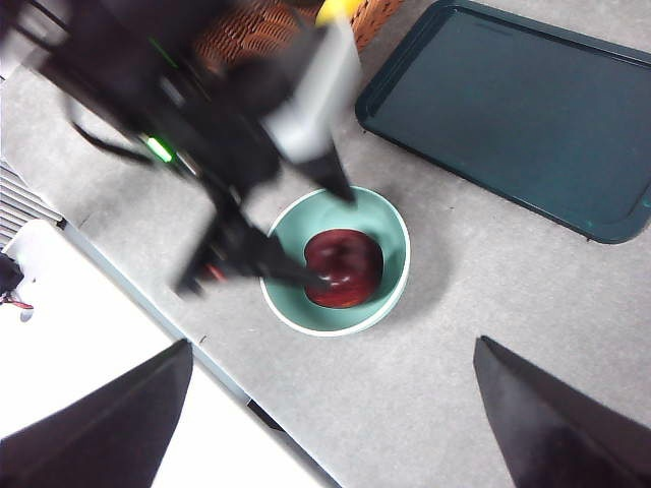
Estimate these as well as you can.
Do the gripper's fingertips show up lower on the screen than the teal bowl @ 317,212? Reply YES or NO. YES.
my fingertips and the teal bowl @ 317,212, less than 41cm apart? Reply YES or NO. YES
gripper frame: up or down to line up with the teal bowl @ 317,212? Down.
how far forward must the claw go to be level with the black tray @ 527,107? Roughly 30.6cm.
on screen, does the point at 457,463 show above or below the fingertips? Below.
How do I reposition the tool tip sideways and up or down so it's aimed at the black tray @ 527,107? 16.6cm to the right and 3.8cm up.
